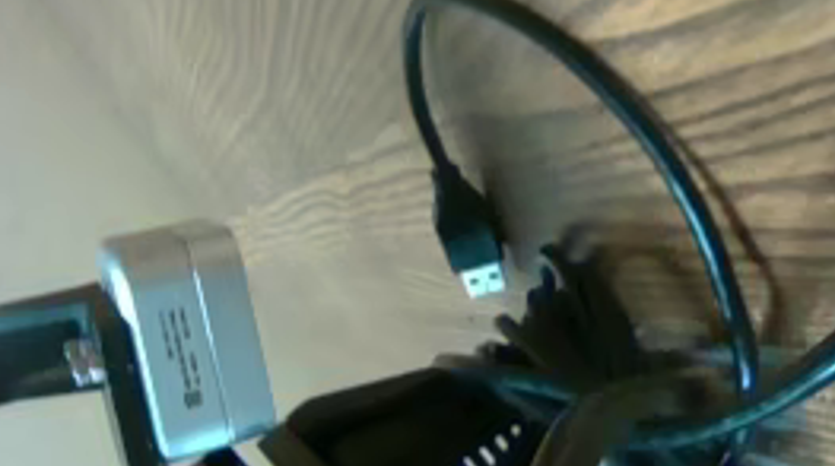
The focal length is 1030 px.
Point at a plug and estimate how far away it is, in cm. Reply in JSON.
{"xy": [465, 213], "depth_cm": 28.2}
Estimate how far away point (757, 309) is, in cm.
20.4
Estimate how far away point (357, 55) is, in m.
0.307
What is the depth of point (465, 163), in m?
0.288
